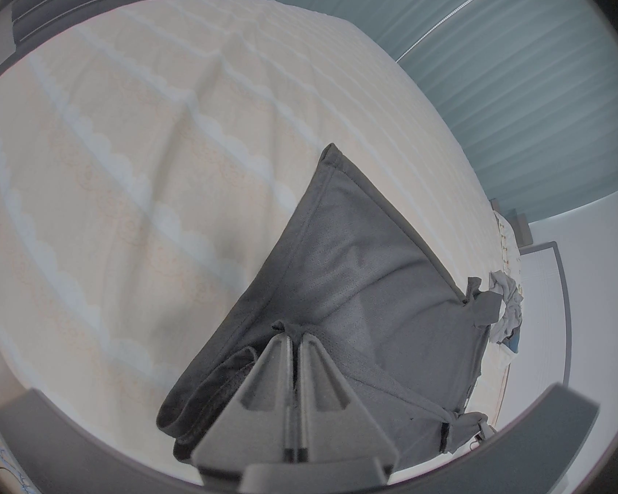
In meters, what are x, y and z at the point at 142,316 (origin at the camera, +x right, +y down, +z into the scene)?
(-0.094, 0.041, 0.081)

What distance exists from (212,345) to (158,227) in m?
0.080

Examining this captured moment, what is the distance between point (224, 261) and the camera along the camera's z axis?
11.4cm

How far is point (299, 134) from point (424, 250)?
0.216 meters

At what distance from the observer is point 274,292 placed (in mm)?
125

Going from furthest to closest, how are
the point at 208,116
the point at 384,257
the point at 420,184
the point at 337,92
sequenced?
the point at 420,184 > the point at 337,92 > the point at 384,257 > the point at 208,116

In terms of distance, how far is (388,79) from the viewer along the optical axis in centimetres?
43.6

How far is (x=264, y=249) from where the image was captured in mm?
131

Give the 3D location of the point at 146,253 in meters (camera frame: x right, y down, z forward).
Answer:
(-0.095, 0.005, 0.088)

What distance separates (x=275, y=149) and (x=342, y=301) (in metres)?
0.141

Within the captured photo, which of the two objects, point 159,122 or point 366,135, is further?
point 366,135

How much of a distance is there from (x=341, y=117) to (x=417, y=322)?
278 millimetres

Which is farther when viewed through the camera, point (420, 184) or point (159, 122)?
point (420, 184)

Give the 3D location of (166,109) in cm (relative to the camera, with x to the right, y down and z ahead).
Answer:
(-11.1, -10.9, 10.4)

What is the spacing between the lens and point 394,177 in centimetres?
25.3

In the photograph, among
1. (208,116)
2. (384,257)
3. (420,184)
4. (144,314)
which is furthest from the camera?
(420,184)

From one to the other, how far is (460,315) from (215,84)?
489 mm

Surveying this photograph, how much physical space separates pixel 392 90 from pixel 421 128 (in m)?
0.130

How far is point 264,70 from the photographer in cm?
17.0

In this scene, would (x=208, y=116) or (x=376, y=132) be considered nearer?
(x=208, y=116)

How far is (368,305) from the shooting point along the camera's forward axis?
163mm

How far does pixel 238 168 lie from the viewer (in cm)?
13.1

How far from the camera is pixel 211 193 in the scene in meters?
0.117
